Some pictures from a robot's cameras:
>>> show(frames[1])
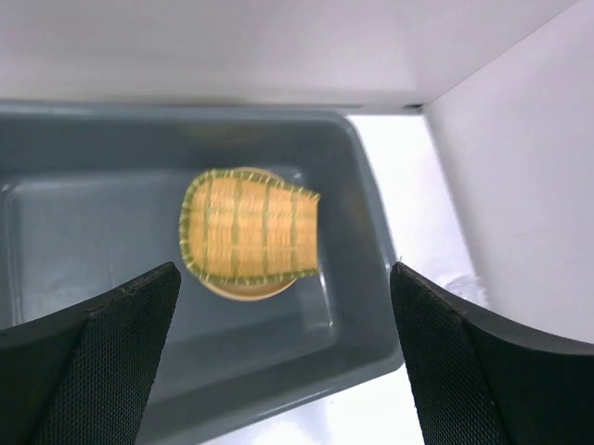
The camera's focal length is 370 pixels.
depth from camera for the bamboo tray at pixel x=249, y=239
~21.9 inches
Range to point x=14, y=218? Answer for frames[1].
~17.8 inches
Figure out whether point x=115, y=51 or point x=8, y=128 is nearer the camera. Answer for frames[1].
Point x=8, y=128
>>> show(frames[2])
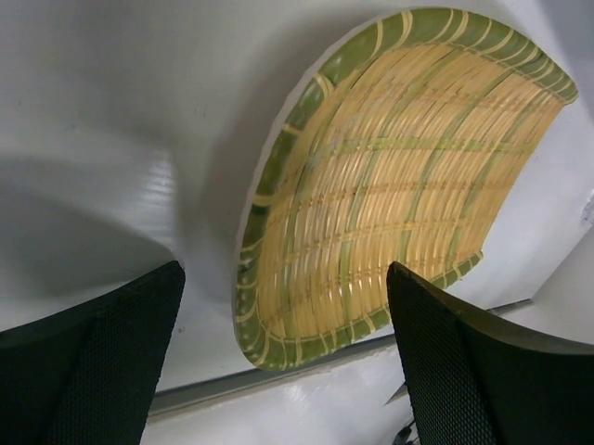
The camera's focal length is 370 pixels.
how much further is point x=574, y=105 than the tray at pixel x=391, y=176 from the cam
~3.7 inches
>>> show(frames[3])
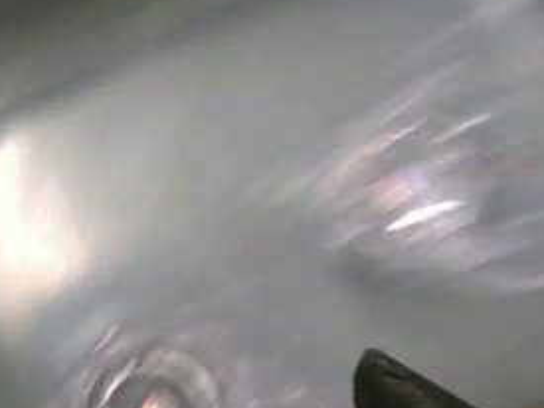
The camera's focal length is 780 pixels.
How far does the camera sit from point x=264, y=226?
~12.3 inches
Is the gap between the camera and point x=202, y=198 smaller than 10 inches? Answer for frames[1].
No
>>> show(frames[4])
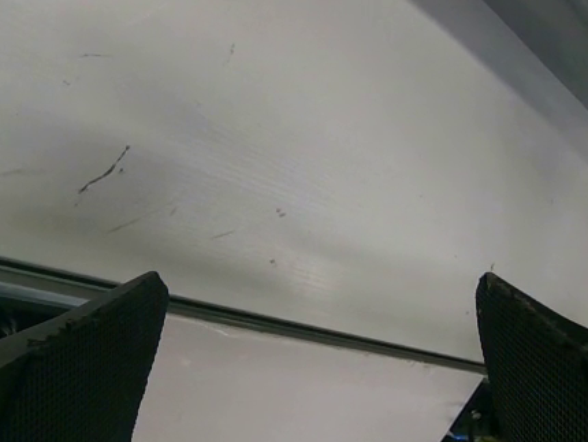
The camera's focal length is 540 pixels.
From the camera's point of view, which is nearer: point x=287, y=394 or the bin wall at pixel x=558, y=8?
The bin wall at pixel x=558, y=8
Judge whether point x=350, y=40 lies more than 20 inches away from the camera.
No
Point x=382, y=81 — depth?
~15.1 inches
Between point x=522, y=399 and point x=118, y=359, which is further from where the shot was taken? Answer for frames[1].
Point x=118, y=359
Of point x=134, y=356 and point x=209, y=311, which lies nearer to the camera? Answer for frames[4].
Point x=134, y=356
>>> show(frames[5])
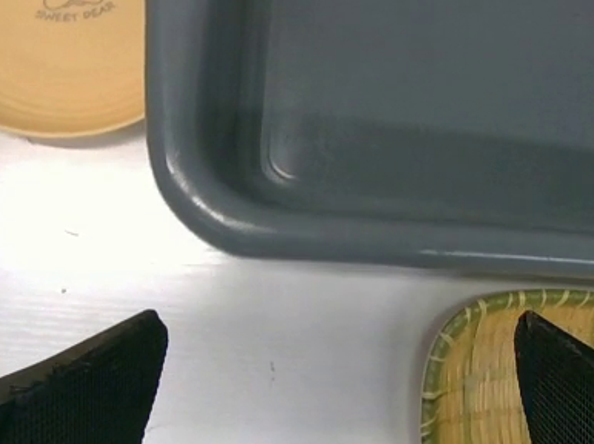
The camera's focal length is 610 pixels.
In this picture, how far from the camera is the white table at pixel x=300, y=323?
~15.0 inches
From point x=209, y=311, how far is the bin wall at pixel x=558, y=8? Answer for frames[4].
~11.9 inches
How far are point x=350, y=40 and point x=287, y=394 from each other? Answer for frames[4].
~11.9 inches
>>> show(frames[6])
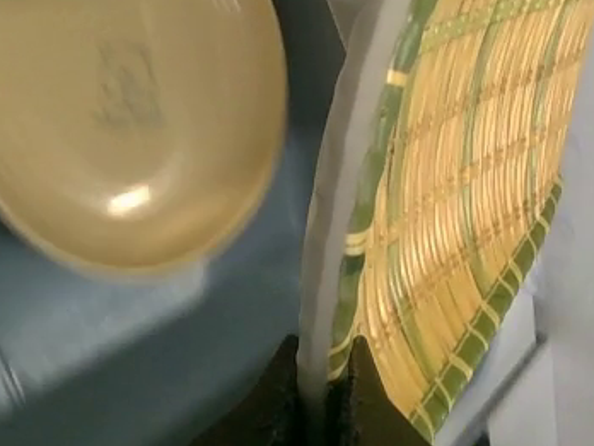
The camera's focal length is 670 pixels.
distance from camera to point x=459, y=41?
~6.7 inches
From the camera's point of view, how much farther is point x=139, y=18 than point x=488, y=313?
~4.6 inches
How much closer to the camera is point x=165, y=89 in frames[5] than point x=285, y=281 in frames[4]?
7.4 inches
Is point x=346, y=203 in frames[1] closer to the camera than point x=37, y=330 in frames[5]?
No
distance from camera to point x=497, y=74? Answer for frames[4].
~16.8 inches
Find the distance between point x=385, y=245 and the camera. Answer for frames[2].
~8.4 inches
